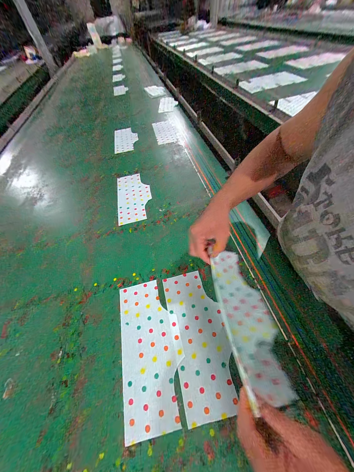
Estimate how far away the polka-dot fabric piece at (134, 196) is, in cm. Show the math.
Endpoints: (133, 174), (135, 222)
Physical size: about 19.9 cm
Apparent size = sqrt((135 - 133)^2 + (222 - 174)^2) = 48 px
Focal length: about 170 px
Depth = focal length * physical size / apparent size = 170 * 19.9 / 48 = 70.5 cm
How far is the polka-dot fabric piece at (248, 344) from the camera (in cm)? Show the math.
Endpoints: (229, 251), (275, 408)
Physical size: about 35.2 cm
Apparent size = sqrt((275 - 229)^2 + (408 - 251)^2) = 164 px
Depth = focal length * physical size / apparent size = 170 * 35.2 / 164 = 36.5 cm
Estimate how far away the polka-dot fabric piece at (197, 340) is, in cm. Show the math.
Endpoints: (189, 272), (215, 421)
Physical size: about 35.1 cm
Apparent size = sqrt((215 - 189)^2 + (421 - 272)^2) = 151 px
Depth = focal length * physical size / apparent size = 170 * 35.1 / 151 = 39.5 cm
